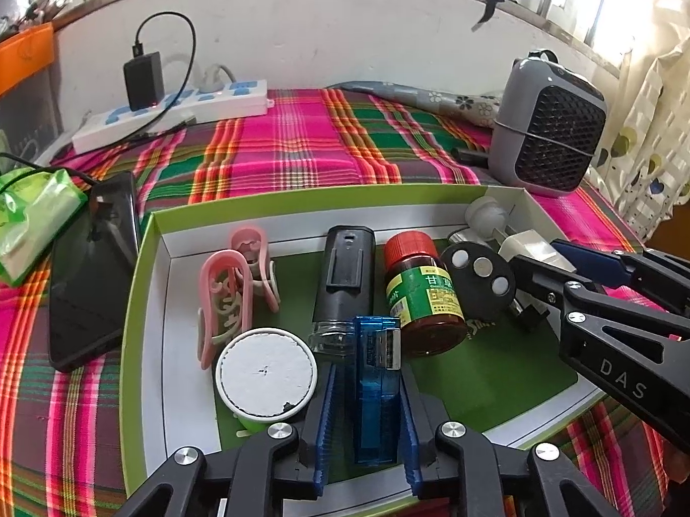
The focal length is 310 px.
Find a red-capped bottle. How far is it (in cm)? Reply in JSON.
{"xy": [419, 292], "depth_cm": 12.9}
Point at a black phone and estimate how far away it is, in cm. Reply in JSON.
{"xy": [95, 255], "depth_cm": 13.9}
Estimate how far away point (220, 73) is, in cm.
30.7
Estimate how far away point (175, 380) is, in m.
0.116
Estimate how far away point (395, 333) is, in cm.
10.0
